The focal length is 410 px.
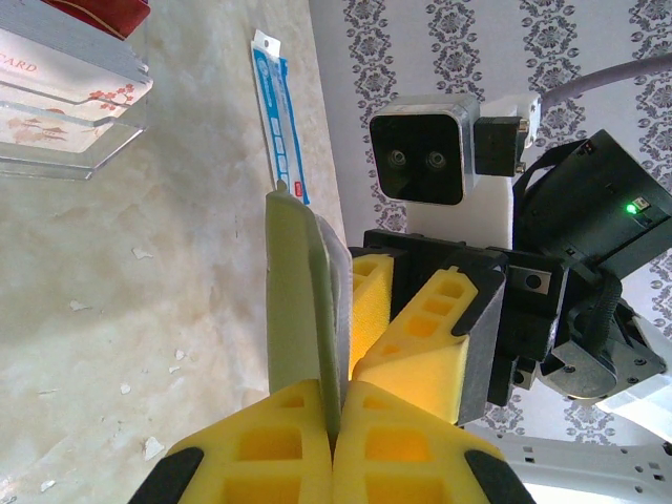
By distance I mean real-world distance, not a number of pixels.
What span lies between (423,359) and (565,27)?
0.672 meters

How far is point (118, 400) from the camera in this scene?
0.728 feet

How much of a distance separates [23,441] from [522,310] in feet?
0.728

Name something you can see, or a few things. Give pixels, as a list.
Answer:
- holder [298,305]

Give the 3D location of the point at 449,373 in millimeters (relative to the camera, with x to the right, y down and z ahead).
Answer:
(39, 38, 132)

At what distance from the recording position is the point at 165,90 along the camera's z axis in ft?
0.952

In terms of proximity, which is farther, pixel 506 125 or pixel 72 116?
pixel 72 116

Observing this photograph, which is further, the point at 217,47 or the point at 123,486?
the point at 217,47

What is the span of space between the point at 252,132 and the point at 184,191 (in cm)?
13.8

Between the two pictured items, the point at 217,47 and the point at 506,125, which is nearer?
the point at 506,125

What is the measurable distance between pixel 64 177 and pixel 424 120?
17.9cm

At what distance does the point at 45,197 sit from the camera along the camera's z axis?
0.648 ft

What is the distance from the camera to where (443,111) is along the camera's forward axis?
0.156m

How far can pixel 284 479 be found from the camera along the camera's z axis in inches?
2.31

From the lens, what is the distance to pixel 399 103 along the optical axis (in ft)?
0.578

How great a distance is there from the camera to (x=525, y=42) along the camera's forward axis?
0.616 metres

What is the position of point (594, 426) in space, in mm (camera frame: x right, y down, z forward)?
(438, 282, 672)

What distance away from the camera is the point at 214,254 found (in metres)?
0.323
